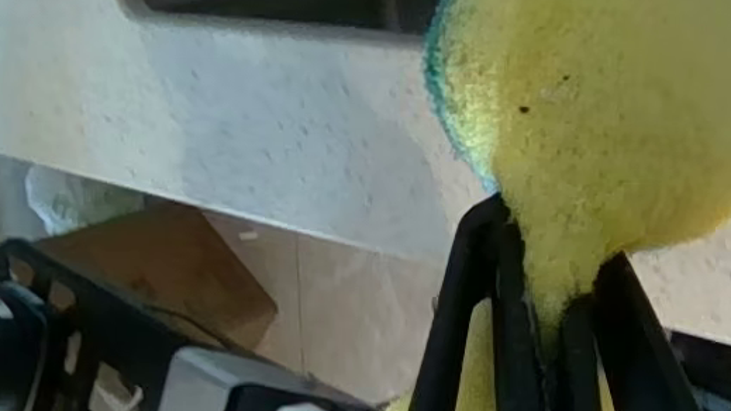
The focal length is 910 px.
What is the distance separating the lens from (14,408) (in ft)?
2.10

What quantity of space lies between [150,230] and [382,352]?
51.4 centimetres

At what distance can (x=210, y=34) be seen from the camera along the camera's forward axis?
47.8 centimetres

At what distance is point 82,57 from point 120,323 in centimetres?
17.8

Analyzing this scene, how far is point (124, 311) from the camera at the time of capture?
62.2cm

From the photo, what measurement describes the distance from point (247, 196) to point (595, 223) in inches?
15.07

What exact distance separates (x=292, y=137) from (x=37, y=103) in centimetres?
22.2

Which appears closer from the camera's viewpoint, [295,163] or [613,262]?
[613,262]

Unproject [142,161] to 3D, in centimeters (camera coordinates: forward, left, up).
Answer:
(54.1, 12.6, 2.5)

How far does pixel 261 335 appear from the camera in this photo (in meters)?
1.86

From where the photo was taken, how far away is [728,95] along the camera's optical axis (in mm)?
123

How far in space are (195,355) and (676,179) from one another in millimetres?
486

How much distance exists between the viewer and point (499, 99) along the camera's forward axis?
0.394 feet

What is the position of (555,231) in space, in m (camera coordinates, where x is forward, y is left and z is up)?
(0.118, -0.025, -0.003)

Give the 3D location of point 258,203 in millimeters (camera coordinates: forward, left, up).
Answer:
(487, 55, 1)

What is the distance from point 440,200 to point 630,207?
0.29 metres

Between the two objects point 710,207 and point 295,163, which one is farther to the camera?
point 295,163

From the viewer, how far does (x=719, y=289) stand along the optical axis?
12.97 inches

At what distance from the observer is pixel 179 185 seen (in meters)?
0.52

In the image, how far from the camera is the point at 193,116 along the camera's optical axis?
0.50 meters
